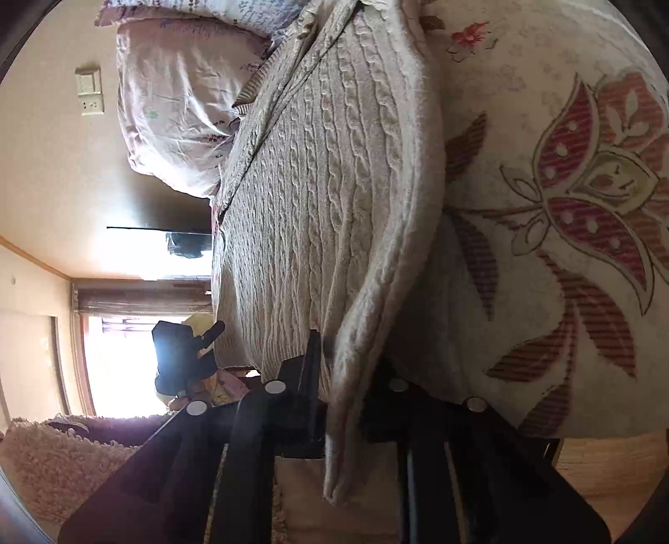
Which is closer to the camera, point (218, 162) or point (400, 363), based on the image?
point (400, 363)

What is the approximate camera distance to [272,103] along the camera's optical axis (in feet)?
0.806

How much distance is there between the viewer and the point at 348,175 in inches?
5.22

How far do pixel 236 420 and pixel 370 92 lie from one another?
157 millimetres

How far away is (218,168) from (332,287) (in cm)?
57.5

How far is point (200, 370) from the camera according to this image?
1.179 feet

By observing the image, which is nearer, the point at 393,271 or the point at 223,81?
the point at 393,271

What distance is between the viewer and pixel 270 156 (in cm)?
25.1

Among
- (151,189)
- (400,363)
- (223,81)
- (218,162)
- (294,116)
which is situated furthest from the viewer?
(151,189)

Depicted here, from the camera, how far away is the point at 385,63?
10.3 centimetres

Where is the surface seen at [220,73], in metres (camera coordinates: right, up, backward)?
(-0.188, 0.328, -0.302)

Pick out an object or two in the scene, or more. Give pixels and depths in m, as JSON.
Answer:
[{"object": "sweater", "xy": [318, 201], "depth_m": 0.159}]

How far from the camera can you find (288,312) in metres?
0.193

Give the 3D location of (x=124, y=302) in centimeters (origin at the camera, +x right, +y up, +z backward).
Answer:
(-285.6, -42.8, -263.6)

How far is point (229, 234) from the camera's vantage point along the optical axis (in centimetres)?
40.1

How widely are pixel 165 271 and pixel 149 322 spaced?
85.2 centimetres

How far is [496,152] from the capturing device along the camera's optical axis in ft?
0.213
